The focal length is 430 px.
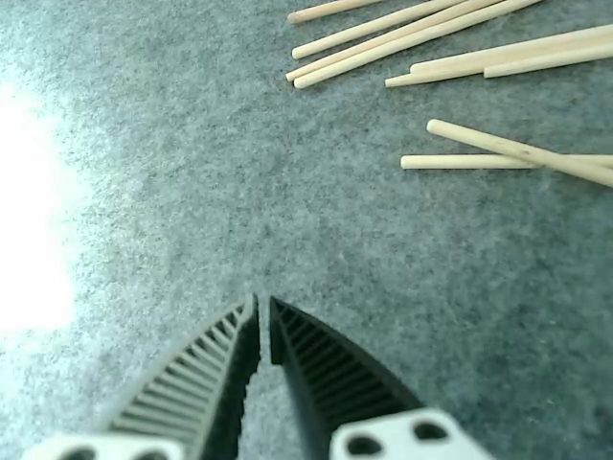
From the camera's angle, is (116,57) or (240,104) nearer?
(240,104)

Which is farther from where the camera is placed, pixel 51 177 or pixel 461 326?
pixel 51 177

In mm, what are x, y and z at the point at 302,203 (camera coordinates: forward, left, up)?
(186, 1, 12)

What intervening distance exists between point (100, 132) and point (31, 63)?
10.2cm

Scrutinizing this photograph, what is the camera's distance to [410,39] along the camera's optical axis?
0.200 m

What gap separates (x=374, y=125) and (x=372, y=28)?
56mm

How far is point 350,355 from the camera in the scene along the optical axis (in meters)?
0.097

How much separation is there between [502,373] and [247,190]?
0.124m

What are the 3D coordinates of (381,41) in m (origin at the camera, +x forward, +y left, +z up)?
(0.205, -0.036, 0.090)

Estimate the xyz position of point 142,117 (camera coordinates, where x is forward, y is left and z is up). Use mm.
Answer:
(237, 89, 63)

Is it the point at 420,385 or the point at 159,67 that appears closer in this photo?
the point at 420,385

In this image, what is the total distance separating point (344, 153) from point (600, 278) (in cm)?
10.5

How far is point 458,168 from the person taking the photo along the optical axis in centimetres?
17.2

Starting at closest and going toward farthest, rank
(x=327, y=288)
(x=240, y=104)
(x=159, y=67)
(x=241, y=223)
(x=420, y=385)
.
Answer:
(x=420, y=385) → (x=327, y=288) → (x=241, y=223) → (x=240, y=104) → (x=159, y=67)

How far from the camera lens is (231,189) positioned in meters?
0.200

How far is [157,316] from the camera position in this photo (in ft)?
0.605

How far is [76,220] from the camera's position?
0.721 feet

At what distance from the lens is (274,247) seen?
181 millimetres

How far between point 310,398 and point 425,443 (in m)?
0.023

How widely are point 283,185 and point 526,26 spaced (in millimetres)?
127

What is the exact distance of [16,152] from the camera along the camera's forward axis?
25.5cm

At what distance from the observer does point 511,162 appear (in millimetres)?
164

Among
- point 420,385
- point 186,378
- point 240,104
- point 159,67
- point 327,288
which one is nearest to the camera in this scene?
point 186,378
